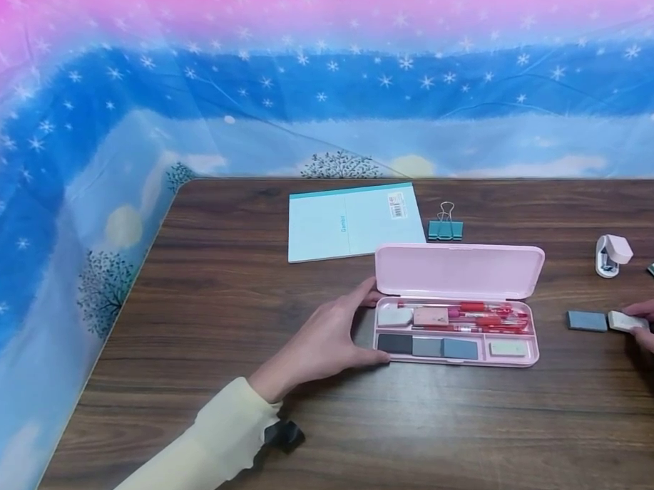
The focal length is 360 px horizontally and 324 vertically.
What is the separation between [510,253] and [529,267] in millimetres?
40

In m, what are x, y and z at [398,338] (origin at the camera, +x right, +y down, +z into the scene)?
(0.092, 0.133, 0.448)

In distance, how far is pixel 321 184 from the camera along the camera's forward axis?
0.64 metres

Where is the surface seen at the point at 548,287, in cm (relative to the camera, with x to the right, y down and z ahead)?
(31.2, 6.7, 46.7)

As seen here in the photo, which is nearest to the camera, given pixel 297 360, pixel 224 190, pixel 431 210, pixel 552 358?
pixel 297 360

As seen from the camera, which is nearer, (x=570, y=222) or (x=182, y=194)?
(x=570, y=222)

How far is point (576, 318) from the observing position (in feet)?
1.38

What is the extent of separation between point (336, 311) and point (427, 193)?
30.5cm

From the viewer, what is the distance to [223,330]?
1.633 ft

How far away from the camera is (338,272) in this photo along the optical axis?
529mm

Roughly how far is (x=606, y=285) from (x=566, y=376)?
0.536 feet

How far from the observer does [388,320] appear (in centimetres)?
46.1

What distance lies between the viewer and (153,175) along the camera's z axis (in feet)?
2.21

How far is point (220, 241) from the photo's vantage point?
586 mm

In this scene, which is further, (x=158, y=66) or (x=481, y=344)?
(x=158, y=66)

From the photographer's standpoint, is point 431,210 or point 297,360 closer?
point 297,360

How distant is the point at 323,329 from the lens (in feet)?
1.26

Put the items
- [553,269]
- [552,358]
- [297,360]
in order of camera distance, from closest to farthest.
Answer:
[297,360], [552,358], [553,269]

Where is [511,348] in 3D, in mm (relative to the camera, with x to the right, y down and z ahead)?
(228, 144, 414)

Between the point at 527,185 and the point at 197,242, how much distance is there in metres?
0.55

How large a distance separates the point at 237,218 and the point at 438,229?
324 mm

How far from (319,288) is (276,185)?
237 mm

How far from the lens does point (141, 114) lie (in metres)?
0.63
